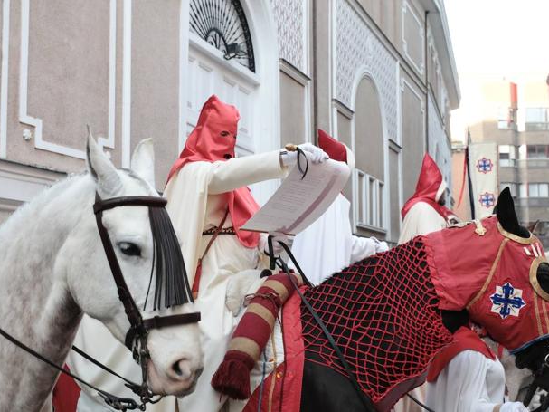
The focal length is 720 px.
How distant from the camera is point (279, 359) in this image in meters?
2.93

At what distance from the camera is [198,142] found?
386 cm

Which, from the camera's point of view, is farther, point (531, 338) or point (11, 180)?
point (11, 180)

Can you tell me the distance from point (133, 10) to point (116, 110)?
41.6 inches

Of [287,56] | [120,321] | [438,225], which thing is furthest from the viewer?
[287,56]

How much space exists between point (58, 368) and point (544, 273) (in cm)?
193

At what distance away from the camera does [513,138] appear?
6542 cm

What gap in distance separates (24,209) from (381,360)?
1.50m

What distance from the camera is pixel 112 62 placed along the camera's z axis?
6349mm

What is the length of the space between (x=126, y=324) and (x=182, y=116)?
5224mm

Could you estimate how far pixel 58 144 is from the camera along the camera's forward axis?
5637 mm

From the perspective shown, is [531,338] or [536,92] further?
[536,92]

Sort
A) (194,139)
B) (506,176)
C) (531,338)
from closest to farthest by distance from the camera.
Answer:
(531,338) < (194,139) < (506,176)

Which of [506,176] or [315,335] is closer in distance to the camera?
[315,335]

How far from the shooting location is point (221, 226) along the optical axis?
3.67m

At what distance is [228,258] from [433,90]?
24.1 m

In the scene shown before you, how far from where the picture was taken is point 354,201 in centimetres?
1371

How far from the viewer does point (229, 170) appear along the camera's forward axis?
332 centimetres

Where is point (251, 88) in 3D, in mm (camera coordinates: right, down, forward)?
(-309, -1604, 9804)

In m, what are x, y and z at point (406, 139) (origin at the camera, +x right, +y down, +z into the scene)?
(3.56, -1.78, 19.40)

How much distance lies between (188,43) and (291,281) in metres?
5.17

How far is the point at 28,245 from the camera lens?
7.97 feet

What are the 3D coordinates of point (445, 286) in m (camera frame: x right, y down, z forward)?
(0.71, 0.33, 2.97)
